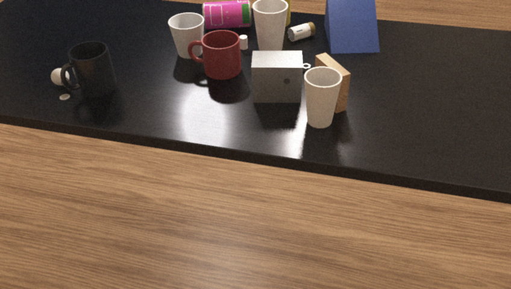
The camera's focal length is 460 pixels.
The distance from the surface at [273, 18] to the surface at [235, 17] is 166 millimeters.
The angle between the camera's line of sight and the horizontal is 42 degrees.
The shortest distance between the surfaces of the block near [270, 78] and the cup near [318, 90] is 35 millimeters.
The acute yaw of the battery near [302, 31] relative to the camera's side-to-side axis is 28 degrees.
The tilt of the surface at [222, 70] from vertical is 0 degrees.
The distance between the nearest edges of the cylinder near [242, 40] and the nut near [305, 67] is 156 millimeters.
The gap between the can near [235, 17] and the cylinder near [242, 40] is 73 millimeters.
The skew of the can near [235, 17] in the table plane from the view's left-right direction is 4 degrees.
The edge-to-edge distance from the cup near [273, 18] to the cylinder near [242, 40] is 24 millimeters.
